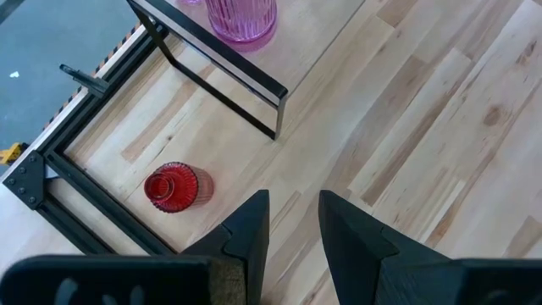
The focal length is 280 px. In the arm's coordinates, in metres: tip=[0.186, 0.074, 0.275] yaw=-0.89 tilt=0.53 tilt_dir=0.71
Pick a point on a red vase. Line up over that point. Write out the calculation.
Red vase: pixel (172, 188)
Where the gripper would land: (284, 204)
Gap right in the image ~ -0.118 m
Gap up in the image ~ 0.016 m
Image right, in the arm's axes = (cos(yaw), sin(yaw)) = (cos(-0.89), sin(-0.89)) = (0.629, -0.777)
Image up, in the arm's axes = (-sin(yaw), cos(yaw)) = (0.777, 0.629)
Move = gap right * image right + gap up * image up = -0.118 * (0.629, -0.777) + 0.016 * (0.777, 0.629) = (-0.062, 0.102) m
Target = tip + move = (0.186, 0.074) + (-0.062, 0.102) = (0.124, 0.176) m
Distance to move = sqrt((-0.062)**2 + 0.102**2) = 0.119 m
Lined up before the move (within 0.02 m)? 0.119 >= 0.02, so no
